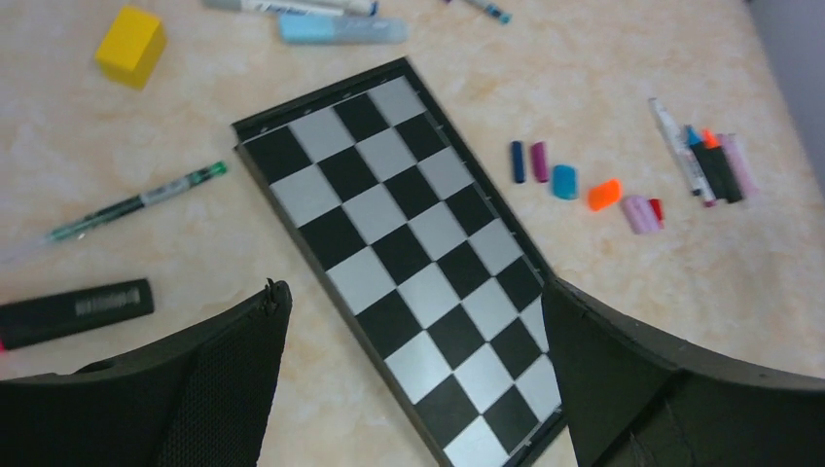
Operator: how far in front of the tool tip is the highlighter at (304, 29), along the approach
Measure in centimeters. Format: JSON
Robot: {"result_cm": 28.6}
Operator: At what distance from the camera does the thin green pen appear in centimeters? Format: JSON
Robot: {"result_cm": 26.7}
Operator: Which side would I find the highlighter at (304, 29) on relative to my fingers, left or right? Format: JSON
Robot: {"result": "left"}
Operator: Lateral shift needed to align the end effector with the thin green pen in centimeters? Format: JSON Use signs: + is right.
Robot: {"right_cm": -22.4}
